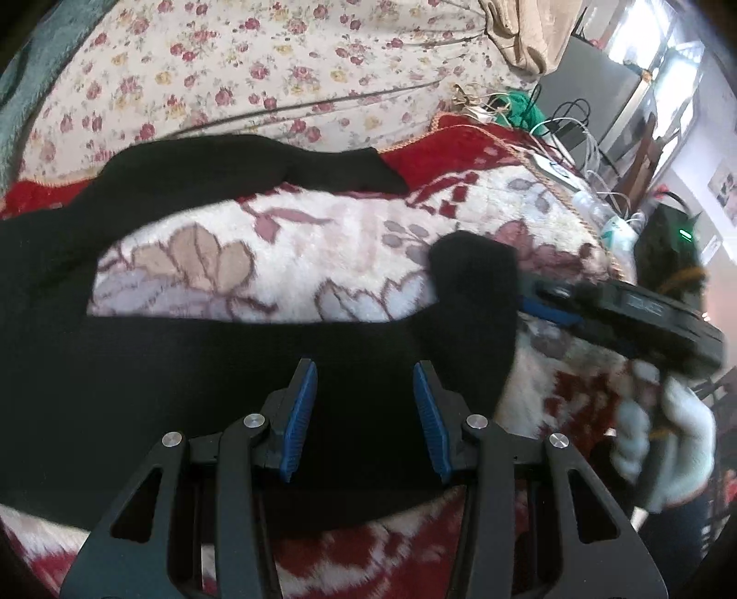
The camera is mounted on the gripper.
the point at (x=221, y=198) camera distance - 0.225 metres.
distance the point at (x=221, y=198) to the point at (x=491, y=196) - 0.317 metres.
farther from viewpoint the point at (x=318, y=243) vs the point at (x=467, y=414) - The point at (x=318, y=243).
